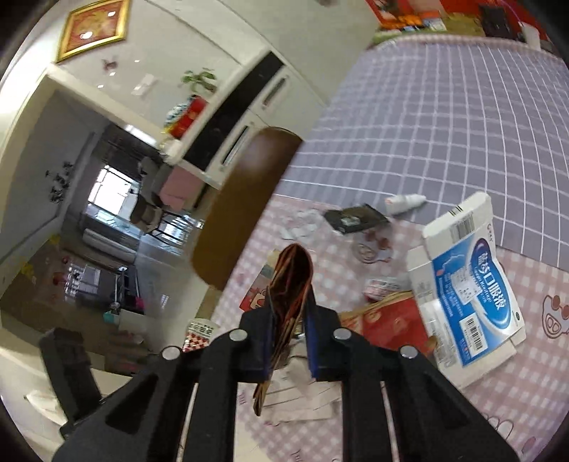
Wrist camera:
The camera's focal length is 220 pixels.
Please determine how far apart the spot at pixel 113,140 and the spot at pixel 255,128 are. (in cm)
The distance is about 546.9 centimetres.
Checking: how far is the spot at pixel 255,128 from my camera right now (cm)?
Close to 110.8 centimetres.
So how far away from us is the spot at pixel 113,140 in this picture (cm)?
The spot at pixel 113,140 sits about 387.1 centimetres away.
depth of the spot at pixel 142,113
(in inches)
Approximately 36.3 inches.
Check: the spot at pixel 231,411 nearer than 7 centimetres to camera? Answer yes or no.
yes
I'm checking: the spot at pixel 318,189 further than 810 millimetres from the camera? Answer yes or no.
no
